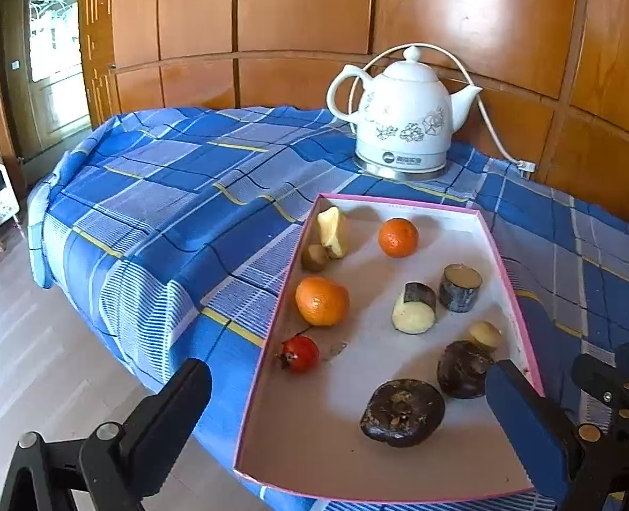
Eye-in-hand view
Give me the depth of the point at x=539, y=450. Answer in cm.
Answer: approximately 5.8 cm
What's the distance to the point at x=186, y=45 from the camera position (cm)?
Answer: approximately 79.1 cm
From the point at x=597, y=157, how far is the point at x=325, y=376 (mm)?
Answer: approximately 606 mm
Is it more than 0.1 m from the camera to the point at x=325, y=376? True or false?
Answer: true
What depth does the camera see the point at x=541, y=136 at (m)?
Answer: approximately 0.470 m
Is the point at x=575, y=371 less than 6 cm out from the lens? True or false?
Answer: false
